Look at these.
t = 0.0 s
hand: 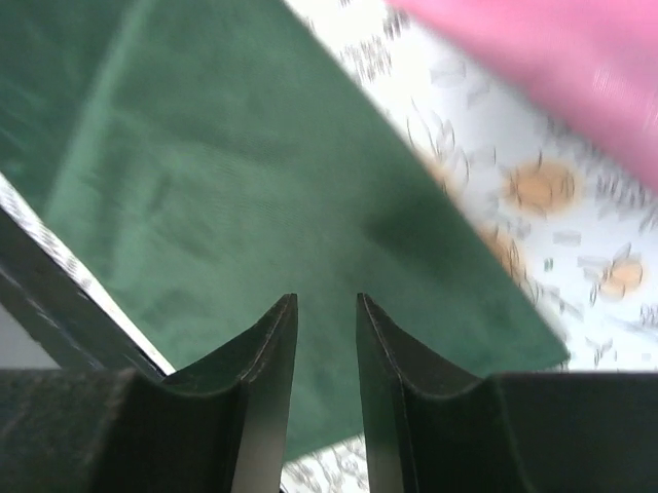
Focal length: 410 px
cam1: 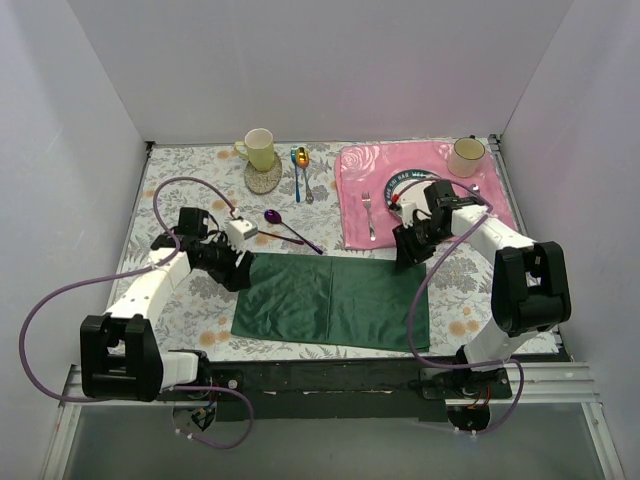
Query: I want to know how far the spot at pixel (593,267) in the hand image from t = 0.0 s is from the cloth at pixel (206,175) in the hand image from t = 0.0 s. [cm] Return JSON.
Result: {"result_cm": 18.5}
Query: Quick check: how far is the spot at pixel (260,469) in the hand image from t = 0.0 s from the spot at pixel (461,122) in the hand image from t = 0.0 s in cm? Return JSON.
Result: {"result_cm": 13.5}
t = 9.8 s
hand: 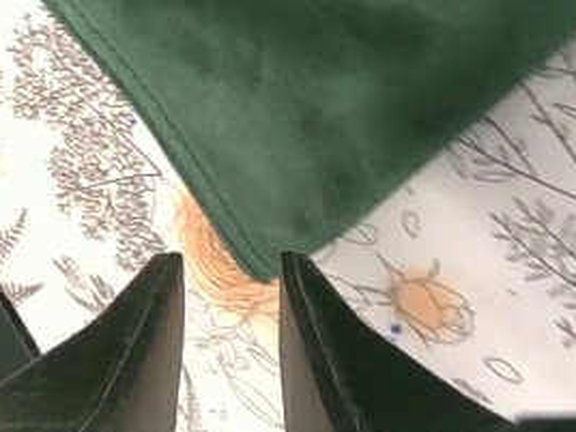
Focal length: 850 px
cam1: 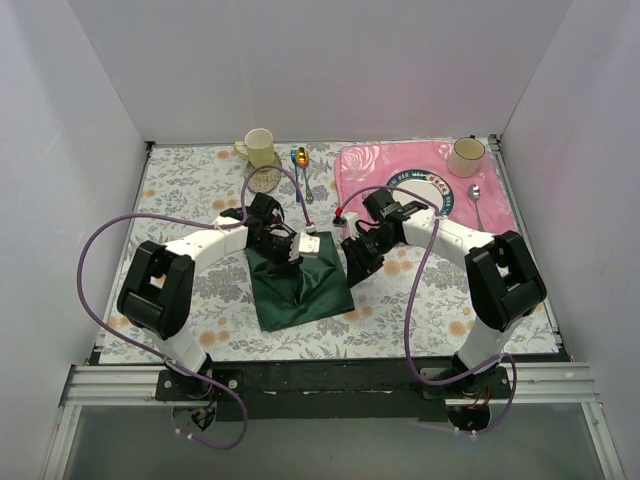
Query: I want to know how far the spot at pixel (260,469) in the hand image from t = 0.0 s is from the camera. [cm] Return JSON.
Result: {"result_cm": 7.4}
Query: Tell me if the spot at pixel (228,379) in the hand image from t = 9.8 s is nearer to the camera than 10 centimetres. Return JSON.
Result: {"result": false}
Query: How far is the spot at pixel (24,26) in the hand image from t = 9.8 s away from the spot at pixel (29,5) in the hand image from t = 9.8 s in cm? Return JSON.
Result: {"result_cm": 0.7}
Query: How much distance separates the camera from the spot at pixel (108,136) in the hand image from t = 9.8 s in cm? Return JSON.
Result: {"result_cm": 23.7}
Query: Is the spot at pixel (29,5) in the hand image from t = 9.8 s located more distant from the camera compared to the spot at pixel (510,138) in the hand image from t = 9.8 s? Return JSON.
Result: {"result": true}
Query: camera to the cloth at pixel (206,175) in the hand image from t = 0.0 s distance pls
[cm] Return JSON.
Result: {"result_cm": 21.7}
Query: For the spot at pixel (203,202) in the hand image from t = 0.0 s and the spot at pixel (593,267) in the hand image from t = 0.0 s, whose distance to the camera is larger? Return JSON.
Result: {"result": "spot at pixel (203,202) in the hand image from t = 0.0 s"}
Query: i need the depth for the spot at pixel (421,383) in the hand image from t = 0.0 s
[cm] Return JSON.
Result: {"result_cm": 7.2}
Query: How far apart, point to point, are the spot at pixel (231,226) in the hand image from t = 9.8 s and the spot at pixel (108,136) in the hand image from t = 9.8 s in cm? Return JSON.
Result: {"result_cm": 4.9}
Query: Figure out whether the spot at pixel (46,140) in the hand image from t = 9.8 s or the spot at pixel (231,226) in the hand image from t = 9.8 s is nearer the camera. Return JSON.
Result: {"result": "spot at pixel (231,226) in the hand image from t = 9.8 s"}
